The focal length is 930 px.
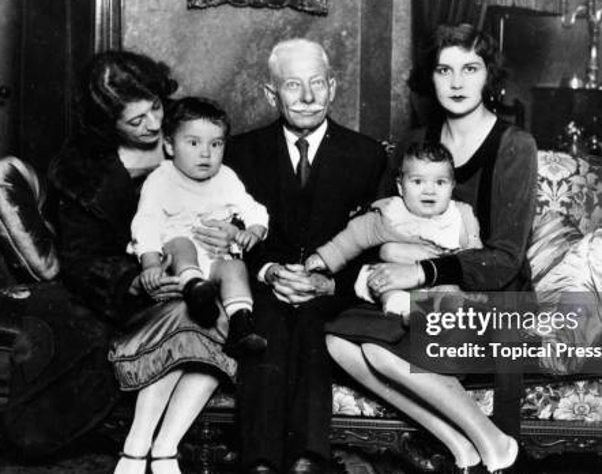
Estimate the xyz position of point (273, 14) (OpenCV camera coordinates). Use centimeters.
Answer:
(-15, -118, 493)

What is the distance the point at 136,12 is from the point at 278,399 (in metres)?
2.66

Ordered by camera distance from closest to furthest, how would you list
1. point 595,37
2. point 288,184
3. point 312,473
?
point 312,473
point 288,184
point 595,37

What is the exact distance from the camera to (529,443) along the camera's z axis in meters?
3.06

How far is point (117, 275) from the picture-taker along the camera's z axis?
10.3ft

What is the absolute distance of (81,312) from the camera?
10.6ft

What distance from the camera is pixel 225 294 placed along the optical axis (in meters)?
2.91

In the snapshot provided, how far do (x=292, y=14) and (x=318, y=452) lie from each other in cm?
284

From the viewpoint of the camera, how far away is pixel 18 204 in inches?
135

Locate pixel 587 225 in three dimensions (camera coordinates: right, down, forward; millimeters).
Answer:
(1135, -46, 3660)

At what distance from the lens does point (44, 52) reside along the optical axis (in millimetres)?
5181

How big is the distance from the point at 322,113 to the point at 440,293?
0.78 m

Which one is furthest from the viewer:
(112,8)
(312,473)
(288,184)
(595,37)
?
(595,37)

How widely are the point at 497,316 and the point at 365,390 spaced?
495 millimetres

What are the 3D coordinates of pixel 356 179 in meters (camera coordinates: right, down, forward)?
(0.20, -0.21, 3.31)

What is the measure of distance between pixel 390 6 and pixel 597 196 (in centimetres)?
160

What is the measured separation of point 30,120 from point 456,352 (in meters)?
3.37

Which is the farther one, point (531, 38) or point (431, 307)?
point (531, 38)

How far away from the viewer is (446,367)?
9.46ft

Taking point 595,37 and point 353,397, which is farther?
point 595,37

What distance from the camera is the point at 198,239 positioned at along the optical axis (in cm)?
313

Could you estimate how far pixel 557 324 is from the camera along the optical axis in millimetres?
3021
